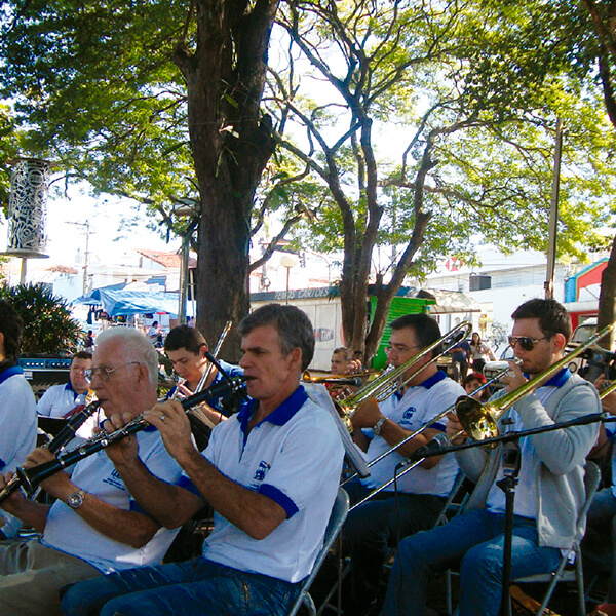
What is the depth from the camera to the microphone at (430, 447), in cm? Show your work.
Edges: (412, 461), (446, 434)
Real span across the line of sight ≈ 16.9 cm
Span in the image = √((446 − 412)² + (461 − 434)²) = 43 px
Focal length ≈ 620 px
Depth = focal length × real span ÷ span in the image = 620 × 16.9 ÷ 43 = 243.7 cm
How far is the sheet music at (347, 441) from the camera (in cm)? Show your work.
Edges: (311, 382), (368, 476)
Real span across the line of sight ≈ 44.0 cm
Span in the image = √((368 − 311)² + (476 − 382)²) = 110 px
Depth = focal length × real span ÷ span in the image = 620 × 44.0 ÷ 110 = 248.0 cm
